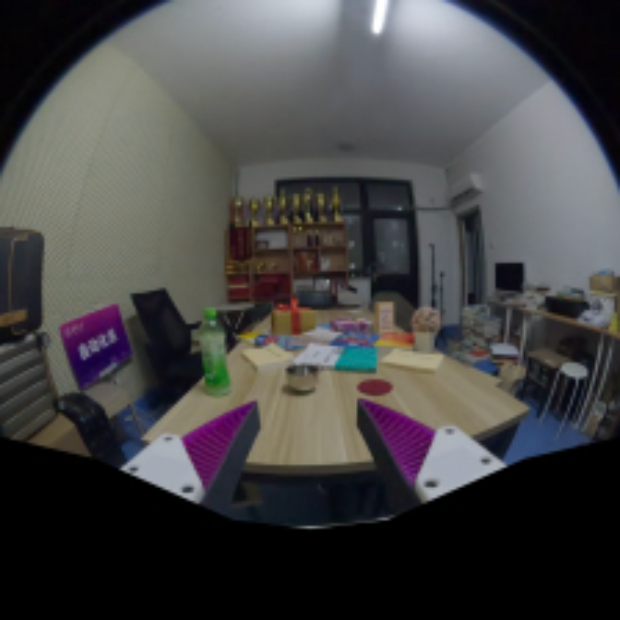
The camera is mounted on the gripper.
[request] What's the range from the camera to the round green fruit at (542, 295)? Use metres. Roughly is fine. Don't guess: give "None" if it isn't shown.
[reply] None
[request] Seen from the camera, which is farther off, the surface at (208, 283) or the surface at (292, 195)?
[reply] the surface at (292, 195)
